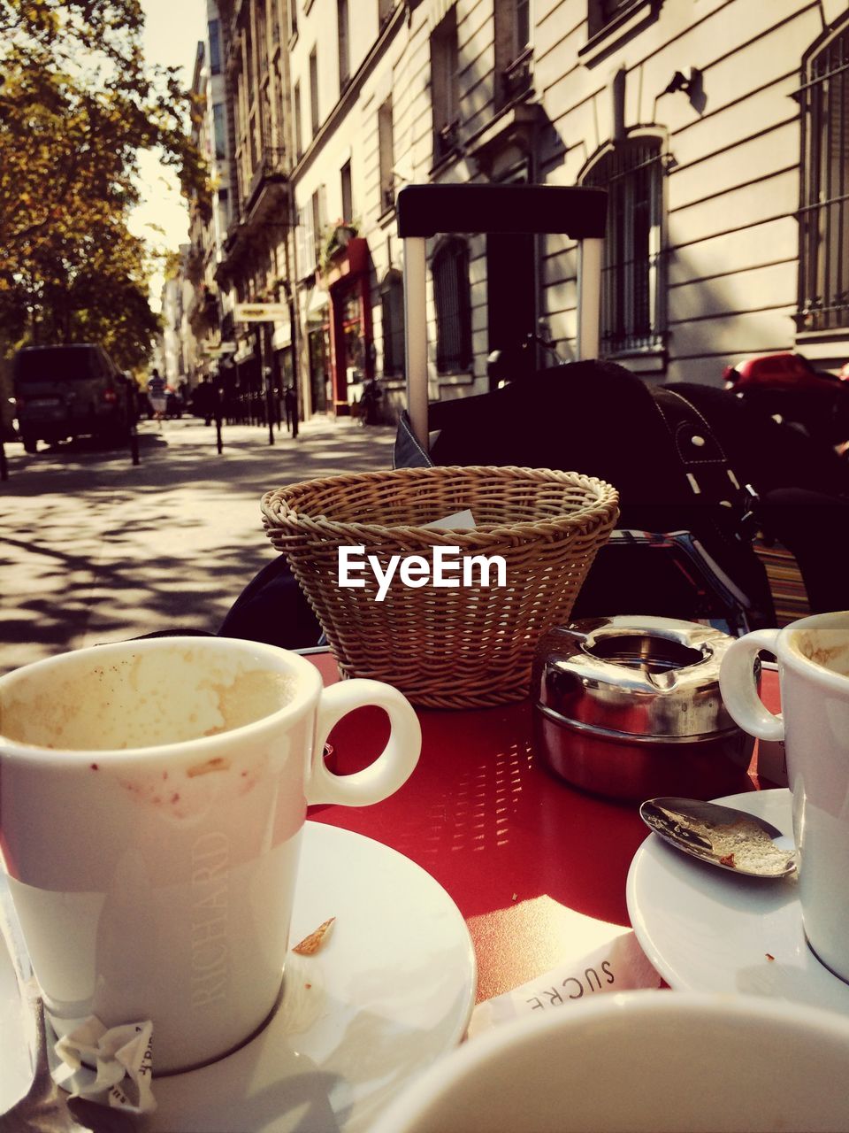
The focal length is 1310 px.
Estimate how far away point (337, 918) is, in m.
0.428
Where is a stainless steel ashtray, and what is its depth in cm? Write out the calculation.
Position in the image: (638, 708)
Edge pixels: (536, 663), (751, 758)
Apparent size = √((751 − 536)² + (758 − 663)²) = 235 px
Real size ≈ 9.4 cm
Depth = focal length × real size ÷ apparent size = 1310 × 9.4 ÷ 235 = 52.4 cm
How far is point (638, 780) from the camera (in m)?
0.522
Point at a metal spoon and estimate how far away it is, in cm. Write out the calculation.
Position in the image: (722, 836)
Edge pixels: (639, 807), (795, 862)
Apparent size = √((795 − 639)² + (862 − 807)²) = 165 px
Real size ≈ 5.7 cm
Depth = focal length × real size ÷ apparent size = 1310 × 5.7 ÷ 165 = 45.3 cm
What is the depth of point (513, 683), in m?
0.644
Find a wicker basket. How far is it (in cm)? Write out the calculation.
Position in the image: (432, 616)
Edge pixels: (294, 573), (589, 566)
Apparent size = √((589 − 294)² + (573 − 566)²) = 295 px
Real size ≈ 14.1 cm
Depth = focal length × real size ÷ apparent size = 1310 × 14.1 ÷ 295 = 62.6 cm
